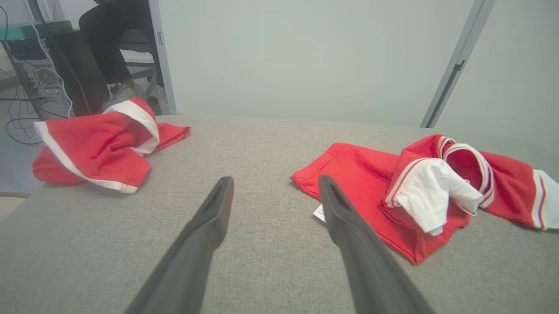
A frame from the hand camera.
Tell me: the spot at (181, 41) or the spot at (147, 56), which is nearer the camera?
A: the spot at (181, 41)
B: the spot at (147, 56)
A: the spot at (181, 41)
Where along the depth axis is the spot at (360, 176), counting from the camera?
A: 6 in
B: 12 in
B: 12 in
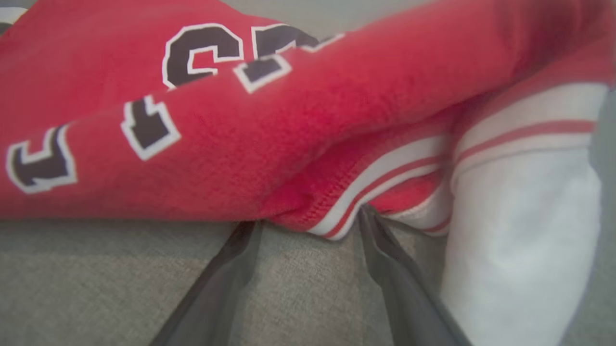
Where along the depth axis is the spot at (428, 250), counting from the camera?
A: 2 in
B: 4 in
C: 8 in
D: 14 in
B: 4 in
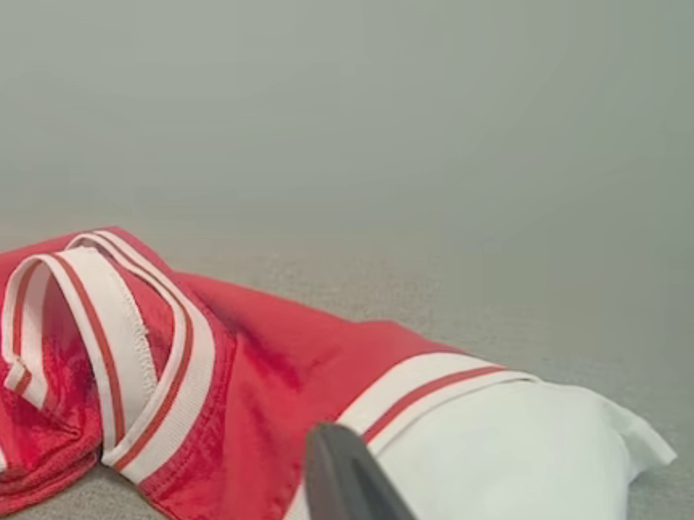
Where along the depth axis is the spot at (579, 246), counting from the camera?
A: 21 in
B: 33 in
B: 33 in
